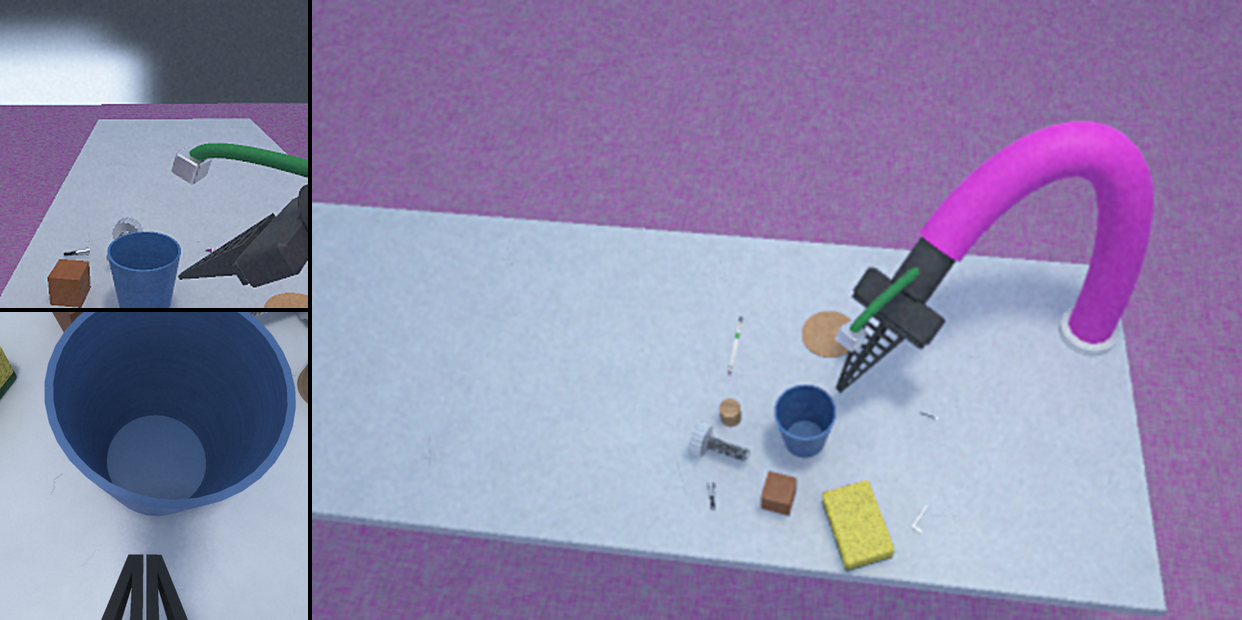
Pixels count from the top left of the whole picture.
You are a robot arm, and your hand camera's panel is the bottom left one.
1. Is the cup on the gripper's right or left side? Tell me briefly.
Hmm, right.
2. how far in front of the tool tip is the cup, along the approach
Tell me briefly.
Something like 0.109m.
